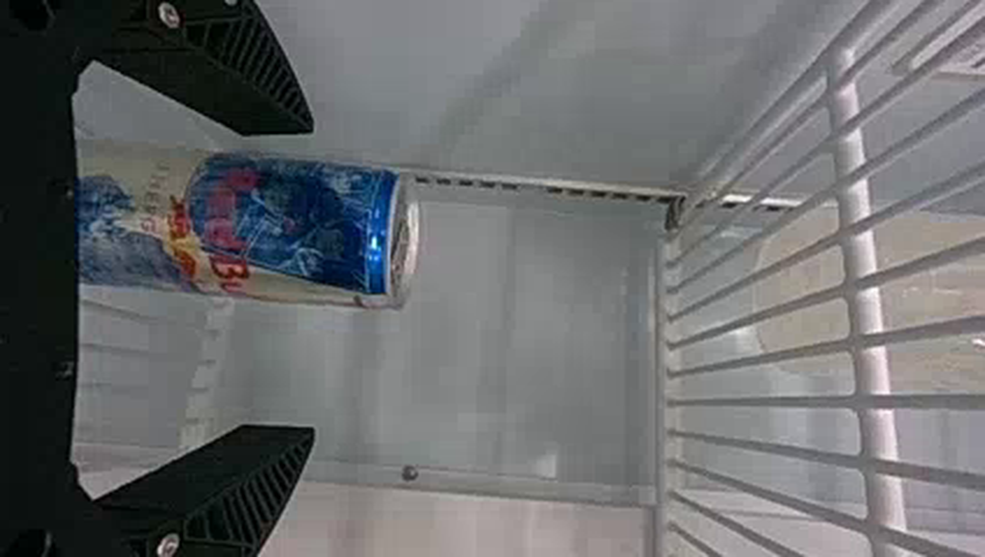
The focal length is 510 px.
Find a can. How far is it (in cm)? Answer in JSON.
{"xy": [247, 226], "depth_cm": 16.4}
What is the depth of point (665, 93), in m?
0.222
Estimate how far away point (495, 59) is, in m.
0.209
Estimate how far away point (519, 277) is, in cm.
34.1
